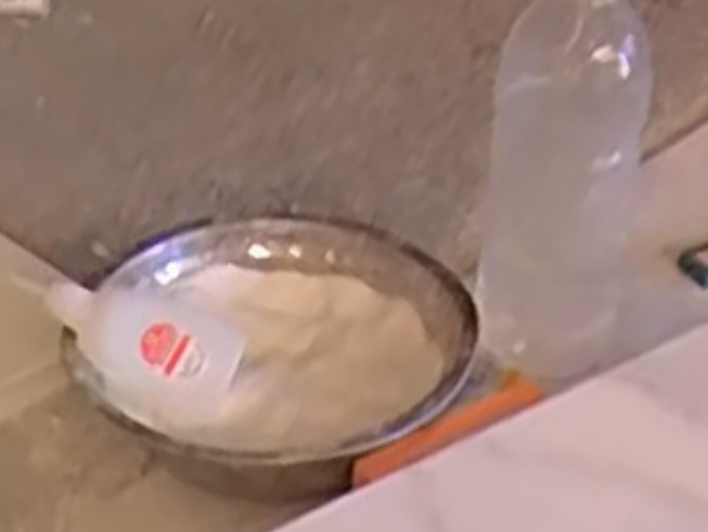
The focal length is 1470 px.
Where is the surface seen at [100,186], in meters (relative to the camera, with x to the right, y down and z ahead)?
(-0.136, -0.042, 0.808)

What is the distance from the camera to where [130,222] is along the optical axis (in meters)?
0.773

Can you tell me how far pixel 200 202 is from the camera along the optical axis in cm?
78.9

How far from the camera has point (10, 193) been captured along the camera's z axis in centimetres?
79.0

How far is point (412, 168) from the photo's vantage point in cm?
83.0

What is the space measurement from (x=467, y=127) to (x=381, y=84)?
70mm

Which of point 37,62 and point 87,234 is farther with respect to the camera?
point 37,62

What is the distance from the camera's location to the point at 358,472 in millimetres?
566

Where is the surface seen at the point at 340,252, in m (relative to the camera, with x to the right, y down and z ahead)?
(-0.006, -0.006, 0.660)

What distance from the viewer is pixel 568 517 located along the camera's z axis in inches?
21.03

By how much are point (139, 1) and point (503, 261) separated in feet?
1.435

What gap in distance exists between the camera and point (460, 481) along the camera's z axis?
1.762ft

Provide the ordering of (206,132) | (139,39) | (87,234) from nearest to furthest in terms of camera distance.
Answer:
(87,234) → (206,132) → (139,39)

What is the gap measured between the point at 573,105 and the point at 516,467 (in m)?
0.162

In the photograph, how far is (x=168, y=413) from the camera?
1.921 ft

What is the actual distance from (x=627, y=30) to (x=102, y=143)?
1.207 feet

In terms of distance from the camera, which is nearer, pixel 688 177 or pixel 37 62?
pixel 688 177

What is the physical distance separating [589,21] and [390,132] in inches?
11.79

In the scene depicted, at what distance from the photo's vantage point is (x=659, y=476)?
1.830 ft

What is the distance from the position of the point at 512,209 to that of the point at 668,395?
10.6 cm

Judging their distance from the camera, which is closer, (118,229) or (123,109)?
(118,229)

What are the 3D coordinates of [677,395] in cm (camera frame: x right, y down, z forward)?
(13.2, 5.3, 59.3)

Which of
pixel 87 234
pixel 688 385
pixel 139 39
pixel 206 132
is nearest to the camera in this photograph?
pixel 688 385
